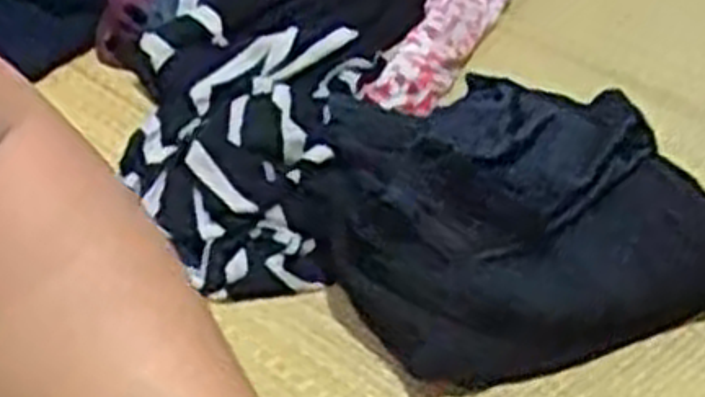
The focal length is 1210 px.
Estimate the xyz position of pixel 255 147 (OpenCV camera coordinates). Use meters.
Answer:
(-0.064, -0.033, 0.796)

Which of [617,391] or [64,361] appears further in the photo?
[617,391]

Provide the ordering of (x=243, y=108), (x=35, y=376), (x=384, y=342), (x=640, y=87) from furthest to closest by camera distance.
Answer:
1. (x=640, y=87)
2. (x=243, y=108)
3. (x=384, y=342)
4. (x=35, y=376)

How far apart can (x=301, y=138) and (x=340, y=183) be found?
0.187 ft

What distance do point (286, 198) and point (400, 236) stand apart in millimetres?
104

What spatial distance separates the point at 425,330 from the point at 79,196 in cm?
39.3

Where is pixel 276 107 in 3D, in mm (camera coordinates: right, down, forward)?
(-52, -62, 825)

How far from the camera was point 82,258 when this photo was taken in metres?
0.299

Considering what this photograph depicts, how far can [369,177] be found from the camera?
743mm

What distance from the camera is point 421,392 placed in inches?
27.05

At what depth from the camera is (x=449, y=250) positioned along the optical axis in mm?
696

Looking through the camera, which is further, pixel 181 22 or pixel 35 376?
pixel 181 22

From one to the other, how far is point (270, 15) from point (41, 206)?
2.180ft

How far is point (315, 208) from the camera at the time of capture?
29.97 inches

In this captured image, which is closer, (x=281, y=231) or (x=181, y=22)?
(x=281, y=231)

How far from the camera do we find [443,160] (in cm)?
73.9

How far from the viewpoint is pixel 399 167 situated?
0.740 meters

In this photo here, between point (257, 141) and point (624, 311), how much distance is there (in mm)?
259

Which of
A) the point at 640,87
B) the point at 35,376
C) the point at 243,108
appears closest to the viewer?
the point at 35,376

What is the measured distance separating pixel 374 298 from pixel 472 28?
34.3 centimetres

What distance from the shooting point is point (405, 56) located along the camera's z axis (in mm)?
948

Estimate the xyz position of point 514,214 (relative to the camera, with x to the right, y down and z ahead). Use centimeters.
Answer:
(9.6, 1.0, 71.8)

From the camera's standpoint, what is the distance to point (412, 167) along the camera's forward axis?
29.01 inches
